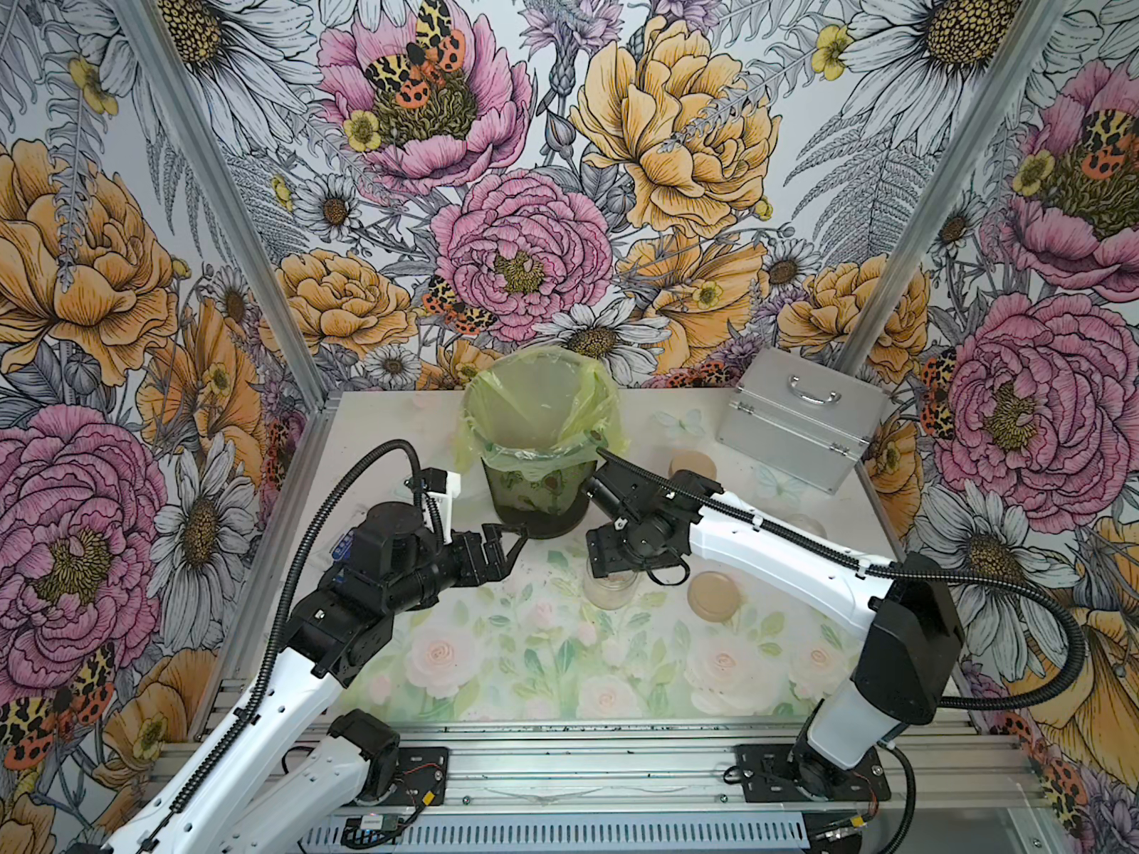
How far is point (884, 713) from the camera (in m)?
0.490
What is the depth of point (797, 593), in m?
0.510
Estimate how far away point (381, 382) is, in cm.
126.4
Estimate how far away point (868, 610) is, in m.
0.451
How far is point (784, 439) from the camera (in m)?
1.016
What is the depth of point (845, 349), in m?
1.183
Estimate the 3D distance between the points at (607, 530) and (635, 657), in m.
0.253
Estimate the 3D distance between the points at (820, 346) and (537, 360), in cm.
67.4
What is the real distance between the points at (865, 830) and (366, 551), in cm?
74.3
